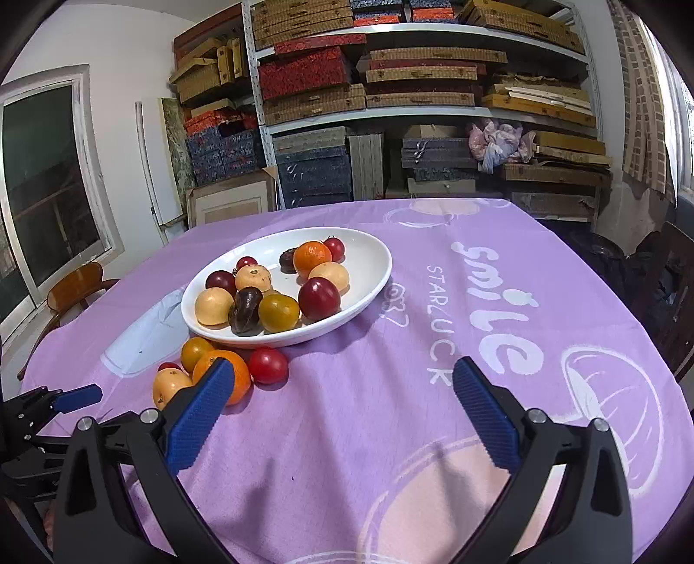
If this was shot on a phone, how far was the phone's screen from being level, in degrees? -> 59°
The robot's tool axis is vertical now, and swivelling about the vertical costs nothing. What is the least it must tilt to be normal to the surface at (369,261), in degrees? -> 35°
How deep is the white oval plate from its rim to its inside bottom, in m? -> 0.032m
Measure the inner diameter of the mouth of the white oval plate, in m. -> 0.250m
